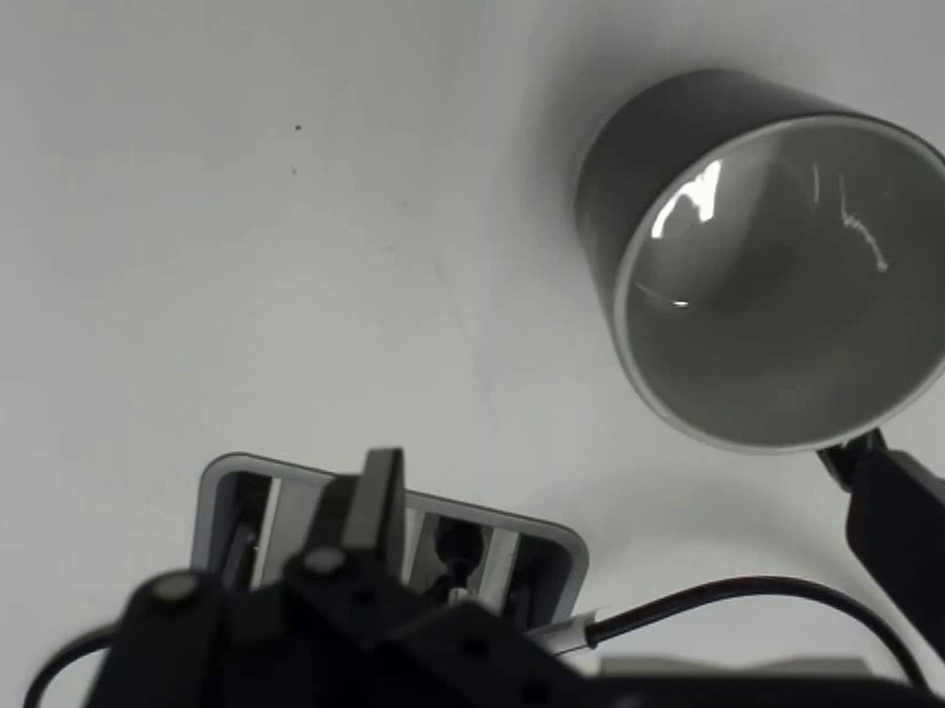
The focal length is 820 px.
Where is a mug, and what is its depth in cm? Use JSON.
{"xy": [787, 278], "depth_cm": 25.6}
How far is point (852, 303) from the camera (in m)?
0.224
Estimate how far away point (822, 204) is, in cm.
24.8
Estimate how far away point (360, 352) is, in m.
0.302
